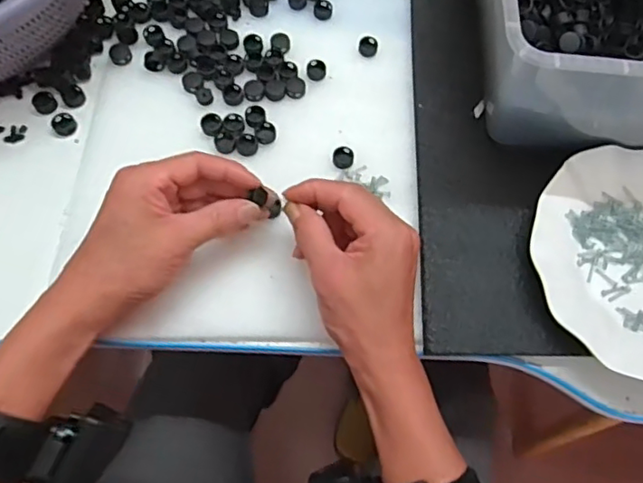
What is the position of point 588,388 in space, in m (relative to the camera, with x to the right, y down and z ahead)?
(0.200, 0.109, 0.428)

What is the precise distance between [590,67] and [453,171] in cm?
15.3

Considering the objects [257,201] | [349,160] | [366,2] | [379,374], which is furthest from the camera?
[366,2]

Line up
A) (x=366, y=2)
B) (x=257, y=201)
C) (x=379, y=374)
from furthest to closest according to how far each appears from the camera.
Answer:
(x=366, y=2), (x=257, y=201), (x=379, y=374)

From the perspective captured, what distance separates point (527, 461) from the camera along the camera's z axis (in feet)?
4.339

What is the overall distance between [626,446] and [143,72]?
1145mm

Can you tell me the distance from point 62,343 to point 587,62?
357 millimetres

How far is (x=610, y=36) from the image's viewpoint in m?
0.455

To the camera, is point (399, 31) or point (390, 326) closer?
point (390, 326)

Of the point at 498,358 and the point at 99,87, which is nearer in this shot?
the point at 498,358

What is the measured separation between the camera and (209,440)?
526 mm

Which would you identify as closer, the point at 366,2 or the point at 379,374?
the point at 379,374

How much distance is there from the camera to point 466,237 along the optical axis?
1.463 feet

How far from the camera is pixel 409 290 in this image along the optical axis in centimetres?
38.6

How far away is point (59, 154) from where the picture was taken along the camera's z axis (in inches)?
19.26

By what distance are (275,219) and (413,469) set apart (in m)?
0.200

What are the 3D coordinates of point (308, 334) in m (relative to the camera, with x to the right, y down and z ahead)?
(-0.007, 0.066, 0.438)

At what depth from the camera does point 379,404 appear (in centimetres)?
37.7

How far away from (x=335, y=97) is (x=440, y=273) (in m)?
0.181

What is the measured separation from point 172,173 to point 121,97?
147mm

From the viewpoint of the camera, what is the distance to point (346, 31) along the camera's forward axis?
0.521 m

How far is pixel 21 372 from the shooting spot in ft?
1.201

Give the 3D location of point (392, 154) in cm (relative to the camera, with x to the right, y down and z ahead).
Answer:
(6.1, -7.4, 48.0)
